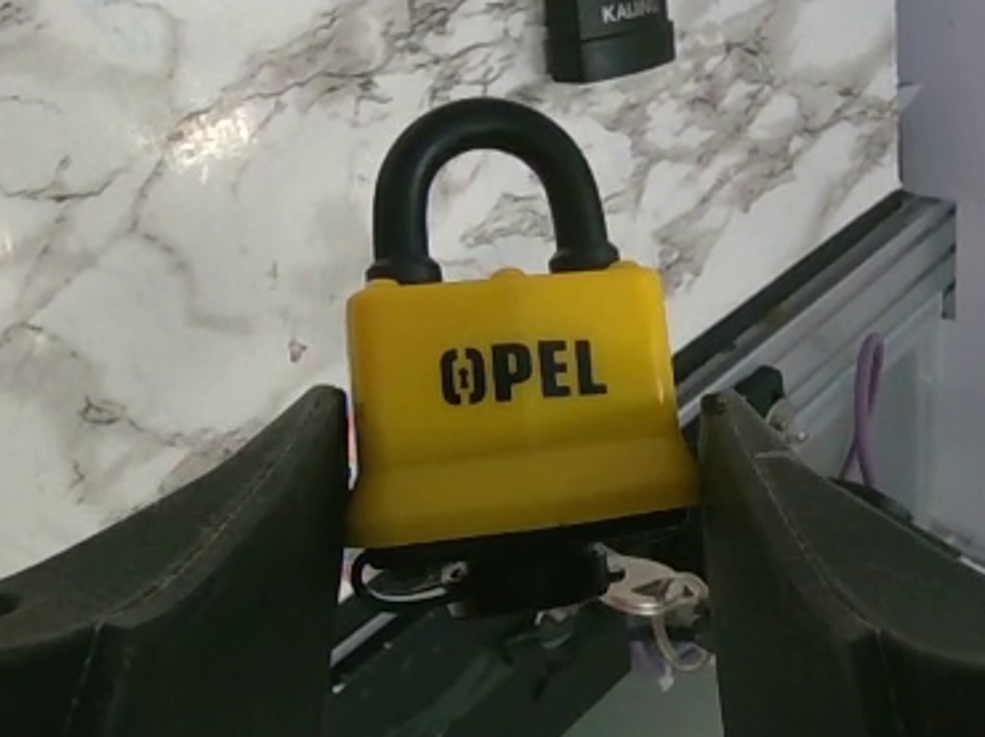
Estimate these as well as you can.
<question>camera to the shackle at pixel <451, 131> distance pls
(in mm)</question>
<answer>151</answer>
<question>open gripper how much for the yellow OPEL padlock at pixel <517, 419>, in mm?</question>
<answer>43</answer>
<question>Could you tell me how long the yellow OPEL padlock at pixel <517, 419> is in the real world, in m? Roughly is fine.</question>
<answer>0.07</answer>
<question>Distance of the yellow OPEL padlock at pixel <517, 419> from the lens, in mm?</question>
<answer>135</answer>
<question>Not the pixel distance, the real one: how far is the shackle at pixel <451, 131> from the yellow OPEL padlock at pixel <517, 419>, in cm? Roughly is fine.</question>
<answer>4</answer>
